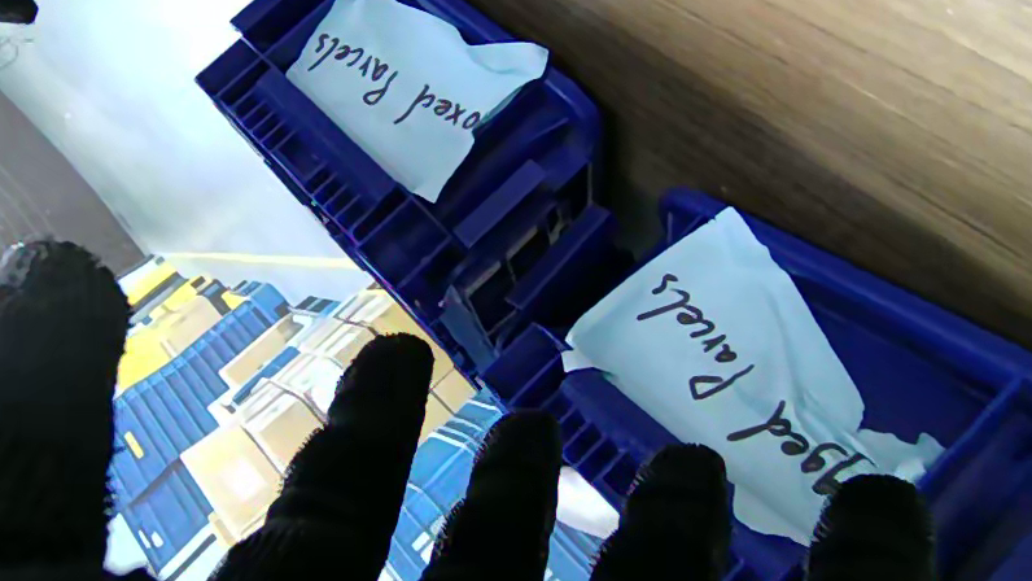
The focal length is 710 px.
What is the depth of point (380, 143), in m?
0.37
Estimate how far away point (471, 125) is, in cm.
35.9
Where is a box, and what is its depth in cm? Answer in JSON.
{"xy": [228, 467], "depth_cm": 62.8}
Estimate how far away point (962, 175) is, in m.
0.22
